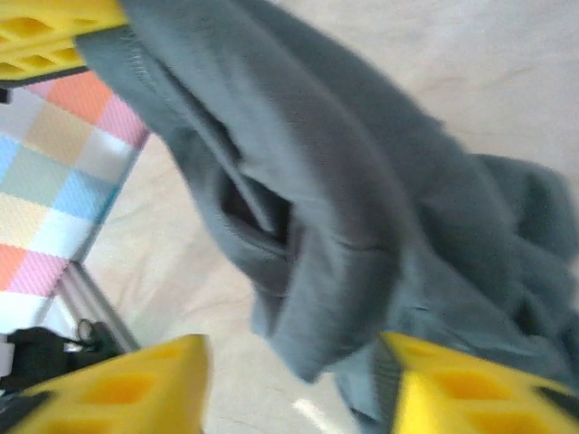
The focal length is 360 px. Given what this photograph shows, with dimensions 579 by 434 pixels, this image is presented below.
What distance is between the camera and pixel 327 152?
3.95 inches

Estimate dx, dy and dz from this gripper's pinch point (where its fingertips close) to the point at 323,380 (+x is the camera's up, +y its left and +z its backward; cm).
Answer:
(-10.7, -3.2, -21.8)

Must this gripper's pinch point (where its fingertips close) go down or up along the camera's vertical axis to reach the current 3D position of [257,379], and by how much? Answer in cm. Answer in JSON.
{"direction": "down", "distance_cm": 12.6}

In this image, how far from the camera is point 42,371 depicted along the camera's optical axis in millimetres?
390

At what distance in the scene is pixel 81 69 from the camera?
115 millimetres

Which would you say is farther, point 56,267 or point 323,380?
point 56,267

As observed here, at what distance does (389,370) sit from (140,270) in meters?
0.52

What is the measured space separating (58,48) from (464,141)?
308mm

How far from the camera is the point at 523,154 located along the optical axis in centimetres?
27.9

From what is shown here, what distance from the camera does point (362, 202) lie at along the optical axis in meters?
0.11

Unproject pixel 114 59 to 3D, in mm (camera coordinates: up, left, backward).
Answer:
(44, 48, -98)

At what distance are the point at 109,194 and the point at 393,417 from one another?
0.75 metres

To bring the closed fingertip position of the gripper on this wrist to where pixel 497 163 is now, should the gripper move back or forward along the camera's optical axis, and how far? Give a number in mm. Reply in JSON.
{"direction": "forward", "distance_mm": 143}

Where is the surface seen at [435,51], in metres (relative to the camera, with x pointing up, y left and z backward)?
(0.170, -0.153, -0.359)

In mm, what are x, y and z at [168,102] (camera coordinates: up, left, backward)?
(35, 35, -107)

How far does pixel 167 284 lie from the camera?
0.49m

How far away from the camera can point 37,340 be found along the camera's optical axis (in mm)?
406

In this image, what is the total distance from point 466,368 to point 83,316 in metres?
0.66

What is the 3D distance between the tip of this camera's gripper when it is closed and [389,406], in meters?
0.03

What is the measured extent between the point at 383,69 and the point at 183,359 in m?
0.40

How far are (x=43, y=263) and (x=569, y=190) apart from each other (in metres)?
0.80

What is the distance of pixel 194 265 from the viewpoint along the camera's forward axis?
0.47 m

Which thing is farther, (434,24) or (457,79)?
(434,24)

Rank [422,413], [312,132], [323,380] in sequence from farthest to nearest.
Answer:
1. [323,380]
2. [312,132]
3. [422,413]

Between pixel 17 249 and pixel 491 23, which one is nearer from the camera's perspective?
pixel 491 23

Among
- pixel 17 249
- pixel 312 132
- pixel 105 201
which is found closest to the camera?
pixel 312 132

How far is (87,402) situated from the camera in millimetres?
63
